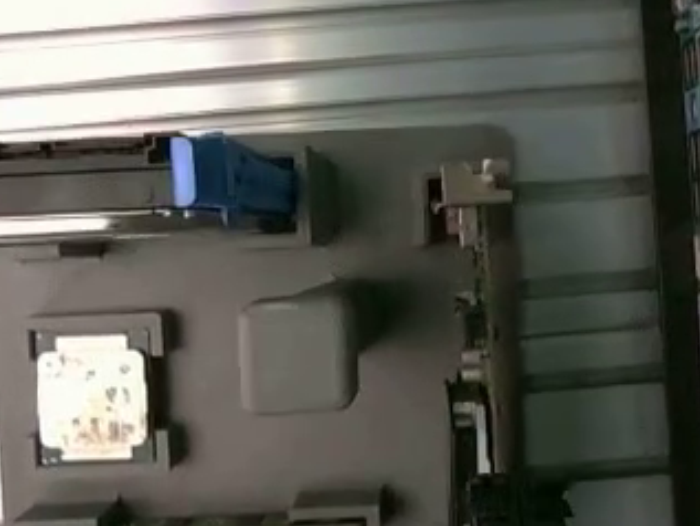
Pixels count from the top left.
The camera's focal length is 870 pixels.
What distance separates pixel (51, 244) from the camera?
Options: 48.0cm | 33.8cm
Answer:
33.8cm
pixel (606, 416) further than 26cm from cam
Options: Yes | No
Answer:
Yes
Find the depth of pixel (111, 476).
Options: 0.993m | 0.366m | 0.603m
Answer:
0.366m
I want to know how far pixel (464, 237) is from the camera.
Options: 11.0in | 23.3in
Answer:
11.0in
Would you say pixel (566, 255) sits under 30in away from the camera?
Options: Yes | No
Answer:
Yes
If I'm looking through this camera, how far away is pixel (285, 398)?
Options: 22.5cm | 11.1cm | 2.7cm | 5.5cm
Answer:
22.5cm
